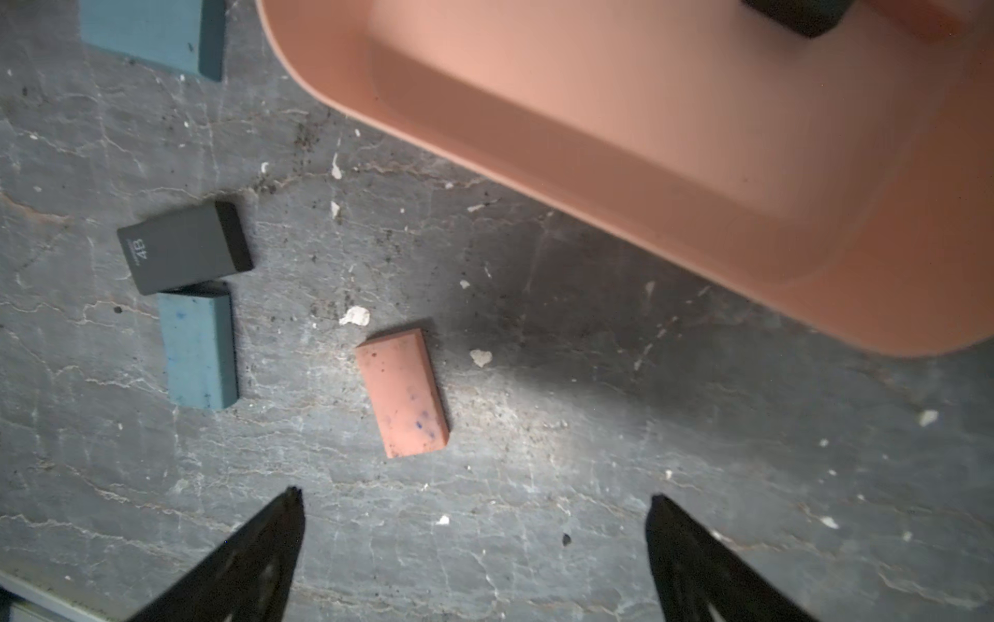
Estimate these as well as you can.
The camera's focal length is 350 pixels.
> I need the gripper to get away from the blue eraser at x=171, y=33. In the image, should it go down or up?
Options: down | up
down
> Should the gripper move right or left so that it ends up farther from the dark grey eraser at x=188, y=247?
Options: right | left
right
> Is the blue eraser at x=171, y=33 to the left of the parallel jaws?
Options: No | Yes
Yes
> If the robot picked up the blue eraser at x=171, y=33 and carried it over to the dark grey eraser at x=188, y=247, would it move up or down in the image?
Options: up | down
down
